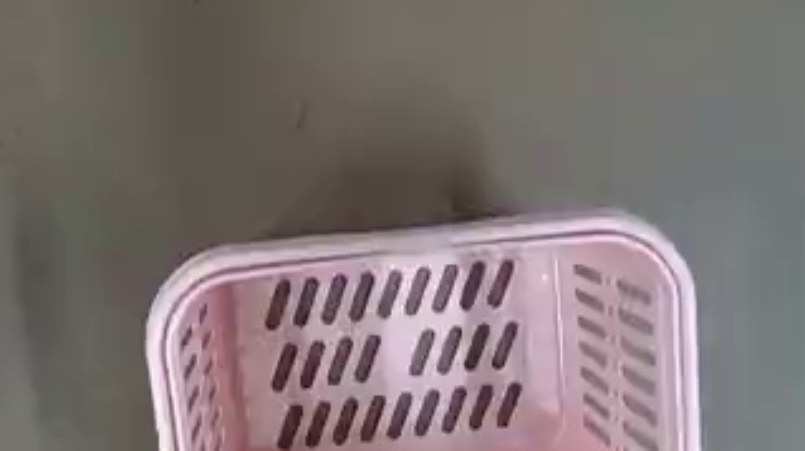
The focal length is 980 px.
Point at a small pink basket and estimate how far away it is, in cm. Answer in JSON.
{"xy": [417, 422], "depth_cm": 65.2}
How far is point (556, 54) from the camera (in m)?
0.615
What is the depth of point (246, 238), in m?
0.630
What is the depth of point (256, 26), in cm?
61.0
